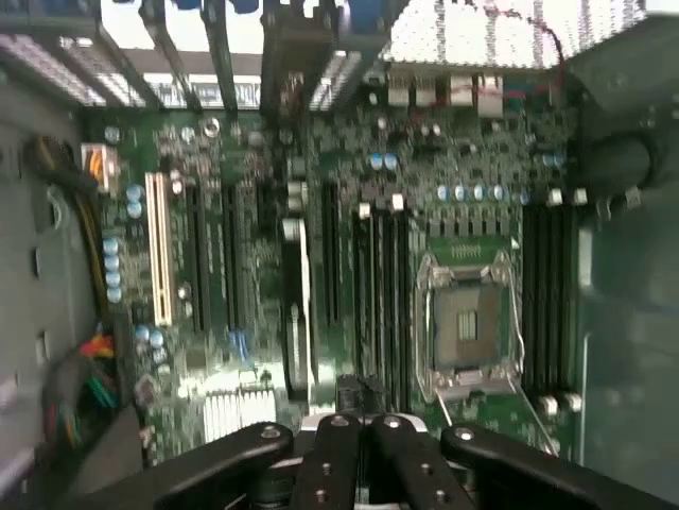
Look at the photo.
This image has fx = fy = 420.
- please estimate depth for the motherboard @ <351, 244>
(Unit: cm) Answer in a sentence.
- The z-distance from the camera to the motherboard @ <351, 244> is 27 cm.
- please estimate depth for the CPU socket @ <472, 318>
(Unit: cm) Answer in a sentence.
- The z-distance from the camera to the CPU socket @ <472, 318> is 29 cm.
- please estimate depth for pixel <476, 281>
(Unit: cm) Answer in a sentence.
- The z-distance from the camera to pixel <476, 281> is 29 cm.
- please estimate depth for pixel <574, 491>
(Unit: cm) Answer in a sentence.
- The z-distance from the camera to pixel <574, 491> is 8 cm.
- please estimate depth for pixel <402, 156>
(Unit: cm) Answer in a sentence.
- The z-distance from the camera to pixel <402, 156> is 27 cm.
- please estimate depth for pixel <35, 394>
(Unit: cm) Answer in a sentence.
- The z-distance from the camera to pixel <35, 394> is 18 cm.
